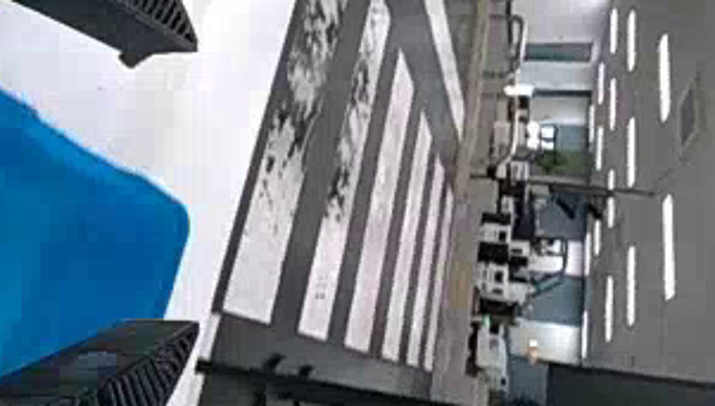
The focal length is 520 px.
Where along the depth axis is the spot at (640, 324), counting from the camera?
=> 7.046 metres
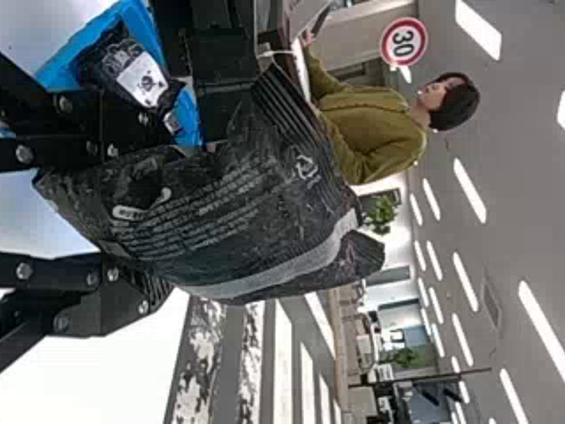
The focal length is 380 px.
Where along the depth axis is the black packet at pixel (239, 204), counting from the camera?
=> 0.128 metres
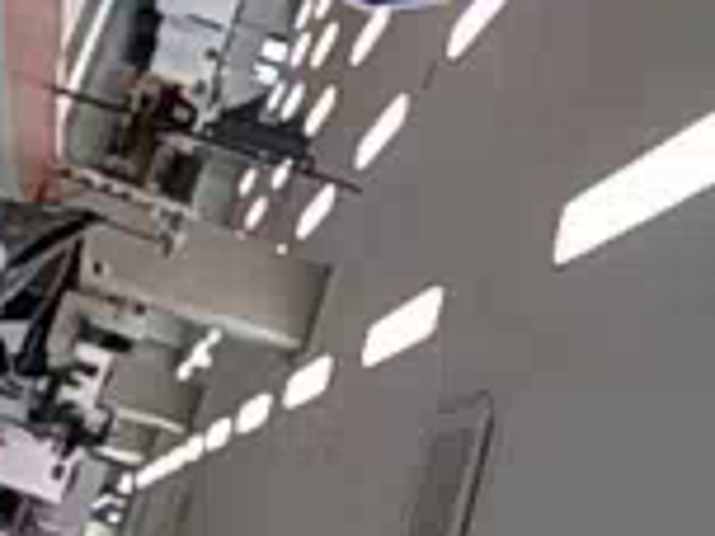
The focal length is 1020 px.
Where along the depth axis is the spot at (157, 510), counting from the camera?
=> 9.011 metres
